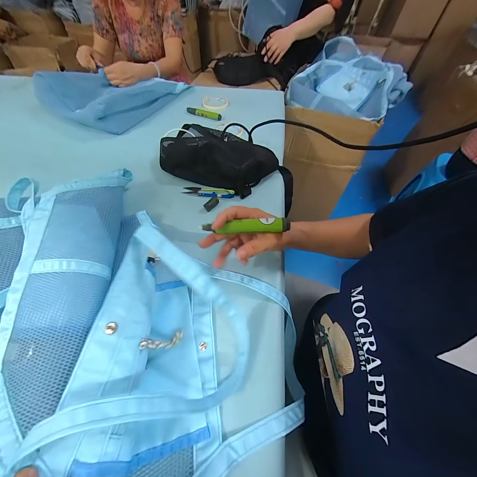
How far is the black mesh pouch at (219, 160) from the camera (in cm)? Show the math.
Edge pixels: (161, 139), (270, 174)
Real span across the line of sight: about 27.0 cm
Span in pixels = sqrt((270 - 161)^2 + (174 - 139)^2) = 114 px
Focal length: about 210 px
Distance from the camera = focal length * real span / span in pixels = 210 * 27.0 / 114 = 49.7 cm
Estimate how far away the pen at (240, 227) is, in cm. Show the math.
Edge pixels: (201, 227), (290, 225)
Real span across the line of sight: about 11.7 cm
Span in pixels = sqrt((290 - 201)^2 + (227 - 225)^2) = 89 px
Distance from the camera = focal length * real span / span in pixels = 210 * 11.7 / 89 = 27.6 cm
